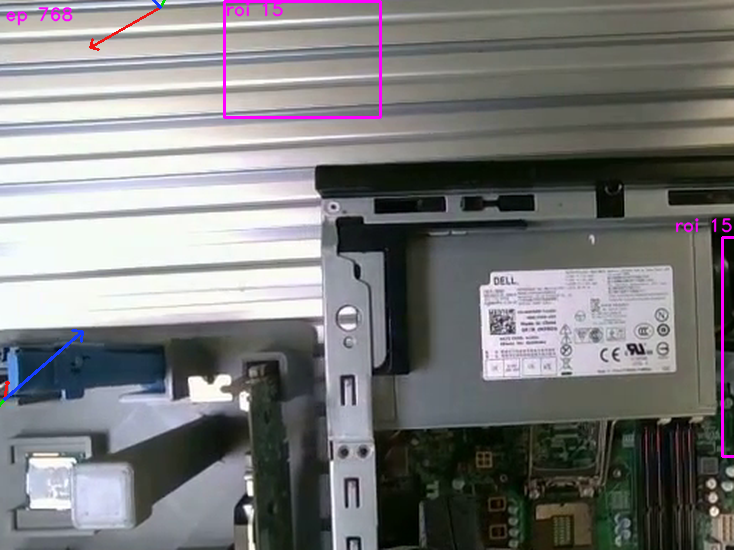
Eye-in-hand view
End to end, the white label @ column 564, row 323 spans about 7.7 cm.
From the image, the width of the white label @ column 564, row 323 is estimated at 4.2 cm.
